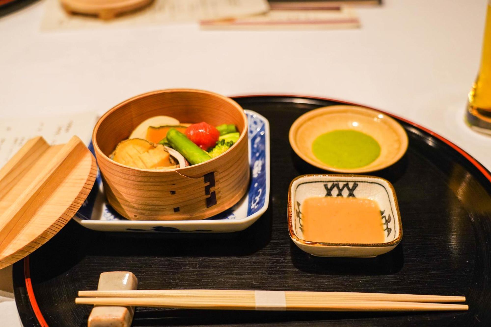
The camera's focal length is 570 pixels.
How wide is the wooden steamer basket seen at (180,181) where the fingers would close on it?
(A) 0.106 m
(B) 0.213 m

A

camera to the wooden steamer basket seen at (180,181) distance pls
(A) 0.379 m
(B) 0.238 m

A

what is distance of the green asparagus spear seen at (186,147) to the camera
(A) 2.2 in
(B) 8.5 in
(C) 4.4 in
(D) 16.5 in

D

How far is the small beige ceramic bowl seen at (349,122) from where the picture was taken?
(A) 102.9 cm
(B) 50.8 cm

B

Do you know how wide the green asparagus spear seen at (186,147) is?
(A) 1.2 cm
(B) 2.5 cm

A

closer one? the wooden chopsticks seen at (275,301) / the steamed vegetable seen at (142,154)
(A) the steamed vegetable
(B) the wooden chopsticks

B

